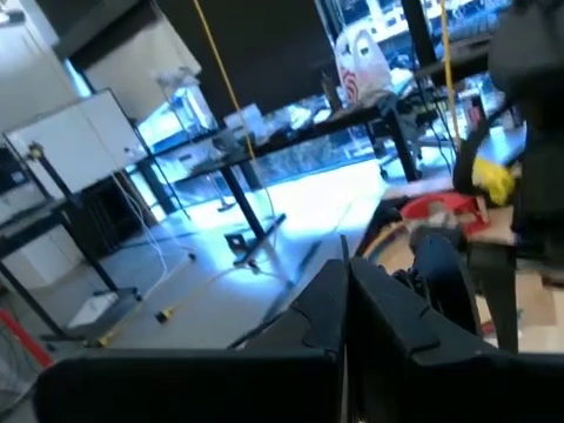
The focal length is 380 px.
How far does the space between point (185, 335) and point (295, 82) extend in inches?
91.53

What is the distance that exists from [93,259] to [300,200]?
1916mm

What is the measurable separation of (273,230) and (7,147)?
207.3 cm

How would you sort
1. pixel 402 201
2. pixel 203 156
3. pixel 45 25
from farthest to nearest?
pixel 45 25 → pixel 203 156 → pixel 402 201

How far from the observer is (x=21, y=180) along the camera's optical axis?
2.869m

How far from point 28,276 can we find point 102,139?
1.591 meters

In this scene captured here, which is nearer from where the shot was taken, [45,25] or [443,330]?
[443,330]

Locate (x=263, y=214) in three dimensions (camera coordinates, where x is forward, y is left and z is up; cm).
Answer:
(368.7, 16.9, -3.0)

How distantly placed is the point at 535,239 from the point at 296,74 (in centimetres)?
344.0

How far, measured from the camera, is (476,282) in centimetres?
23.4

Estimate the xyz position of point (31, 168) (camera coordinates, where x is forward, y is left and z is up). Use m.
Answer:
(2.958, 1.887, 0.322)

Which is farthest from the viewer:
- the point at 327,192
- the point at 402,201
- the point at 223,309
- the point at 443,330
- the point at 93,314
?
the point at 327,192

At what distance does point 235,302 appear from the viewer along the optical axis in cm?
253.6

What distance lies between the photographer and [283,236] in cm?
317.1

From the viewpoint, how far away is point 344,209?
3.115 m

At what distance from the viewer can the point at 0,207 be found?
288.6 centimetres

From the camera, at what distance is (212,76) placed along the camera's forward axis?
3.747m

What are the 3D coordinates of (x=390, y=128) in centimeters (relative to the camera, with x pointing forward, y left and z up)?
(228.3, -66.5, 50.4)

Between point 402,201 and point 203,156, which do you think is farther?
point 203,156

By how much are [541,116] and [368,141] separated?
353.3 cm

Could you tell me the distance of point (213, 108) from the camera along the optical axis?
388.3 centimetres

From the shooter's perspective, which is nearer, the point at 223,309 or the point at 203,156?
the point at 223,309

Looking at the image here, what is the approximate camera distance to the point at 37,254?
156.49 inches
